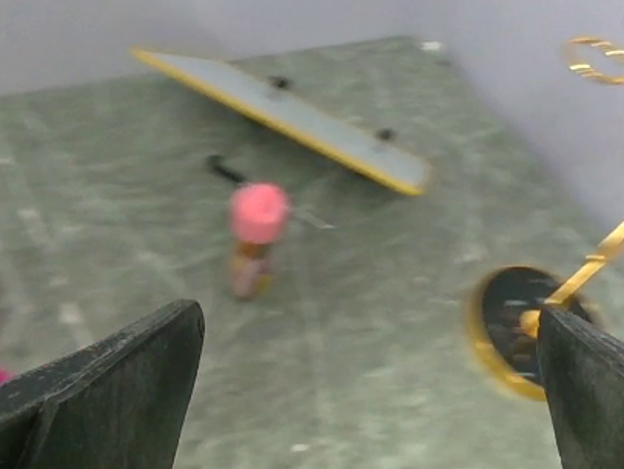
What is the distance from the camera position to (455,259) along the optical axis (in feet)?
2.19

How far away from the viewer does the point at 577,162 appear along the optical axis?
798mm

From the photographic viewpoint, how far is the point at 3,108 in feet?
2.19

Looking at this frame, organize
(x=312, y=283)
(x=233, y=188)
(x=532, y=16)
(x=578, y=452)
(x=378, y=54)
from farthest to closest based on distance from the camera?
(x=378, y=54) → (x=532, y=16) → (x=233, y=188) → (x=312, y=283) → (x=578, y=452)

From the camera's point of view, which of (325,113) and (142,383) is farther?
(325,113)

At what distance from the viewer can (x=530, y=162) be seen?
0.81 meters

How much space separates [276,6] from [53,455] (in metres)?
0.75

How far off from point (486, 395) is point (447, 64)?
0.58 m

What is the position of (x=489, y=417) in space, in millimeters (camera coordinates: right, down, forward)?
(168, 174, 555)

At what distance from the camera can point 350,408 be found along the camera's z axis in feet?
1.75

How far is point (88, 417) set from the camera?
0.323ft

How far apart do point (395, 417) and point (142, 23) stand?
50.3 cm

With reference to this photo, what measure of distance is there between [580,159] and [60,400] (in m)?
0.82

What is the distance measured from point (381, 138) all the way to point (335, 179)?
0.263 ft

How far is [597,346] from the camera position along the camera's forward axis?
0.376 feet

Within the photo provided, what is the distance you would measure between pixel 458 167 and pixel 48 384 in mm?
717

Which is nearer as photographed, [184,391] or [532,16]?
[184,391]

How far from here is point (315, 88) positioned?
80.1 centimetres

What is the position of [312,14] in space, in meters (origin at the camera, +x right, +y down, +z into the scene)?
(0.001, -0.290, 0.804)

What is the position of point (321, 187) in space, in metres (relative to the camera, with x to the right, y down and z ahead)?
(0.012, -0.053, 0.693)

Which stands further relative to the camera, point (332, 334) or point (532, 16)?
point (532, 16)

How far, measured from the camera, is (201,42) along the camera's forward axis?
2.473 ft

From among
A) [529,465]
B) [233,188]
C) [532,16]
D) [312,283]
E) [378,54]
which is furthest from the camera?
[378,54]
